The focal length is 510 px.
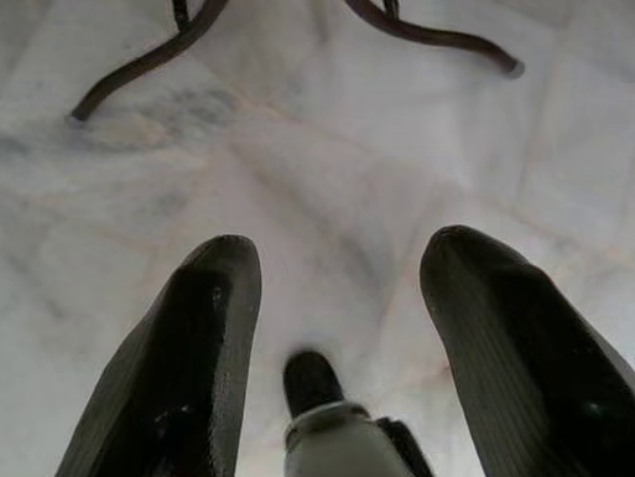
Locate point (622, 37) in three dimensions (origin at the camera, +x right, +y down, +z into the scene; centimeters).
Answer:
(50.6, -33.4, 83.0)

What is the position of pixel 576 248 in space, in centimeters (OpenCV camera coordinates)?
(36.4, 1.4, 71.7)

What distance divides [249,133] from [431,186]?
0.274 m

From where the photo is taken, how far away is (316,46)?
0.754m

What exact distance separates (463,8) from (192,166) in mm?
510

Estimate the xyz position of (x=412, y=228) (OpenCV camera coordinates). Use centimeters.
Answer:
(13.4, -1.4, 71.5)

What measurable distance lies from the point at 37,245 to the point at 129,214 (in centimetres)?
13.5

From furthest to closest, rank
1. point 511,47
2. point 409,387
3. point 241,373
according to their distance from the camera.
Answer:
1. point 511,47
2. point 409,387
3. point 241,373

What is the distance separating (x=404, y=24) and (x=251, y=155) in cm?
27.2

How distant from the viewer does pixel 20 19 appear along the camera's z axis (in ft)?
2.654

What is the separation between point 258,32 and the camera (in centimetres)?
75.5

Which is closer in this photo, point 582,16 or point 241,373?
point 241,373

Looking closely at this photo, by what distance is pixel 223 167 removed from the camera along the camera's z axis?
0.720 m

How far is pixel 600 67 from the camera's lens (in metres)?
0.811

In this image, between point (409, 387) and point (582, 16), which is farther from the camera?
point (582, 16)

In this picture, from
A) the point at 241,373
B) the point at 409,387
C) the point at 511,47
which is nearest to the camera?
the point at 241,373

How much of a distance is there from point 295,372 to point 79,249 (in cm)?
34.4

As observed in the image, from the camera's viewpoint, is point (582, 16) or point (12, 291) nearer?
point (12, 291)

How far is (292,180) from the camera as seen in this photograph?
0.720 metres

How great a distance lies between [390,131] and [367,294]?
239 millimetres

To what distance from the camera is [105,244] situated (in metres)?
0.700

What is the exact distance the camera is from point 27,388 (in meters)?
0.675

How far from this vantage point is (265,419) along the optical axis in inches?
26.36
